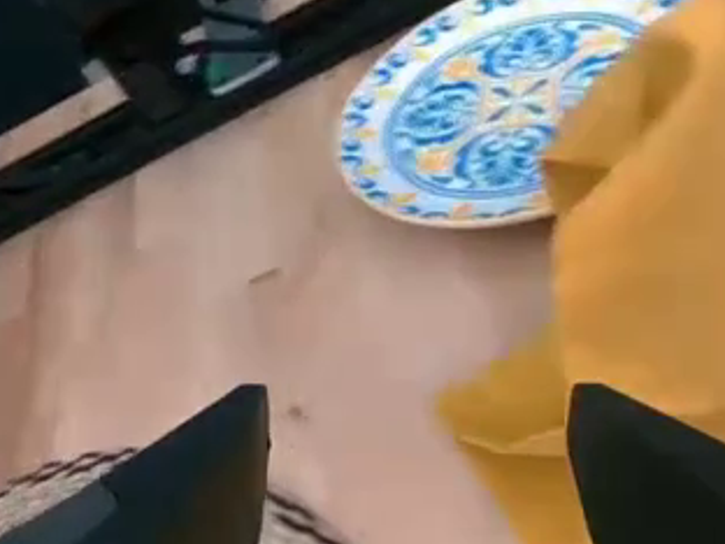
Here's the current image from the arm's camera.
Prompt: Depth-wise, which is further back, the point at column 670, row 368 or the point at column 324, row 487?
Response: point at column 324, row 487

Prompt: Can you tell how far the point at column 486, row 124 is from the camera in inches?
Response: 15.7

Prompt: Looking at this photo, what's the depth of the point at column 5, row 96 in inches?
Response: 48.4

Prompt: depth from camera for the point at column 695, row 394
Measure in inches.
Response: 7.9

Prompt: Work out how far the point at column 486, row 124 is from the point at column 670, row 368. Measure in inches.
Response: 8.9

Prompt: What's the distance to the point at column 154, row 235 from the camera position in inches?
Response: 18.5

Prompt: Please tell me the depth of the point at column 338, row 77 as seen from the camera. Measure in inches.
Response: 20.1

